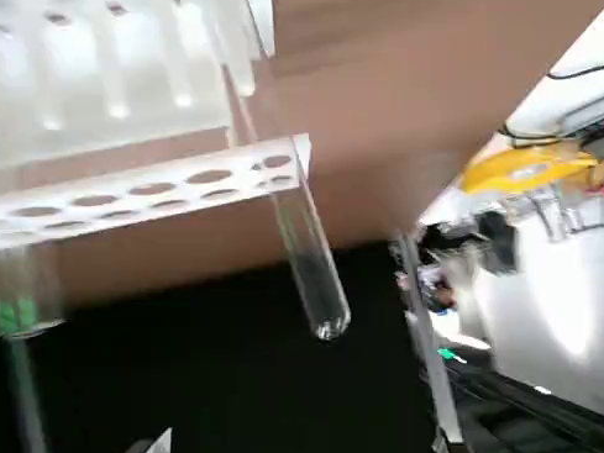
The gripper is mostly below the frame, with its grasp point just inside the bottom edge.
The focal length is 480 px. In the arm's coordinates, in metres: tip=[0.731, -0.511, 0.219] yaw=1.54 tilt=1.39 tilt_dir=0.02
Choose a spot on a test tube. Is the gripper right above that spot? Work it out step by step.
Test tube: pixel (303, 251)
Spot straight below the gripper: above the picture
Gap right in the picture ~ 0.012 m
Gap up in the picture ~ -0.067 m
Picture right, in the arm's axes = (cos(yaw), sin(yaw)) = (cos(1.54), sin(1.54)) = (0.031, 1.000)
Picture up, in the arm's axes = (-sin(yaw), cos(yaw)) = (-1.000, 0.031)
Move = gap right * picture right + gap up * picture up = 0.012 * (0.031, 1.000) + (-0.067) * (-1.000, 0.031) = (0.067, 0.010) m
New position = tip + move = (0.731, -0.511) + (0.067, 0.010) = (0.798, -0.501) m
Length of the move = sqrt(0.067**2 + 0.010**2) = 0.068 m
Lined up (within 0.02 m)? 0.068 >= 0.02, so no
